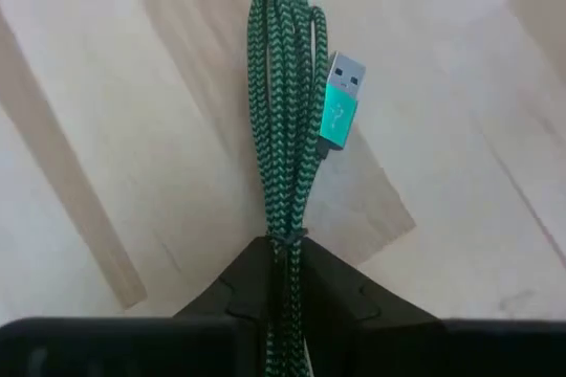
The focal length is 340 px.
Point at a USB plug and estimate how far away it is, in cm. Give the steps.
Position in the image: (340, 100)
Opposite edges: (332, 149), (348, 57)
Span in pixels = √((348 − 332)² + (149 − 57)²) = 93 px
True span ≈ 3.0 cm
Depth = focal length × true span ÷ span in pixels = 340 × 3.0 ÷ 93 = 11.0 cm
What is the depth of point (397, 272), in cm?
11.5
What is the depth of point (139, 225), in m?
0.109
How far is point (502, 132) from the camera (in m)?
0.126
